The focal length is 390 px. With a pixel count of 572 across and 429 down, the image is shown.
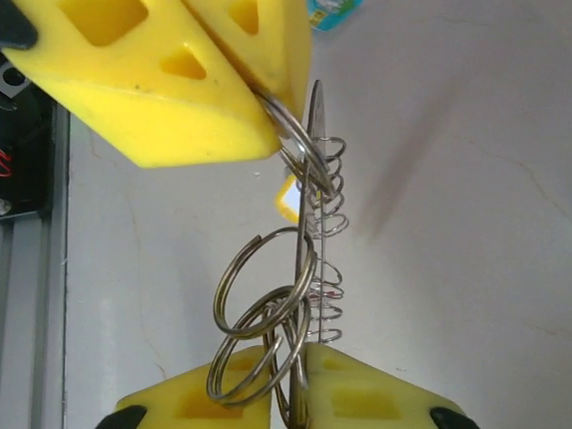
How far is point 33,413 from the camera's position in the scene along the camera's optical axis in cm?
25.0

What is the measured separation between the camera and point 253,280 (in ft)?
0.99

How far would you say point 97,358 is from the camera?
0.881 ft

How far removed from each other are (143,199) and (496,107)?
359mm

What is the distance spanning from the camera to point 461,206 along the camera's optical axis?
342 mm

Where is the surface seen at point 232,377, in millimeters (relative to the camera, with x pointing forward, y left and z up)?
(75, 10, -31)

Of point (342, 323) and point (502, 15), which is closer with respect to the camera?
point (342, 323)

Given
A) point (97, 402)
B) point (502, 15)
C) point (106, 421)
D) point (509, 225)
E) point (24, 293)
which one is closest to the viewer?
point (106, 421)

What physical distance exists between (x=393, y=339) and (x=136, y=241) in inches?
8.37

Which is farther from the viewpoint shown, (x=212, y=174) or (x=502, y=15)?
(x=502, y=15)

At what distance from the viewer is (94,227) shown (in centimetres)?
31.9

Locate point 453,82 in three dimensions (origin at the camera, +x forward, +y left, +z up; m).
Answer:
(0.420, -0.178, 0.141)

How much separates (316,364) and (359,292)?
228 millimetres

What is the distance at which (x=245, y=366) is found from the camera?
8.0 cm

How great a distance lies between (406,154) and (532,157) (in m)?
0.12

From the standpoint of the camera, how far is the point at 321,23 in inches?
17.11

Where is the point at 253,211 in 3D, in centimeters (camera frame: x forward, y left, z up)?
(33.2, 2.8, 0.3)

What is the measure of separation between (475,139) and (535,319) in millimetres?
176

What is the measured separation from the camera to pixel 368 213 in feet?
1.10

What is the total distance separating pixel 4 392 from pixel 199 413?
0.27 m

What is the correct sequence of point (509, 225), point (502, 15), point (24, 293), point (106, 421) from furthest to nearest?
1. point (502, 15)
2. point (509, 225)
3. point (24, 293)
4. point (106, 421)

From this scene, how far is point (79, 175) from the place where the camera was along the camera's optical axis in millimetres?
344
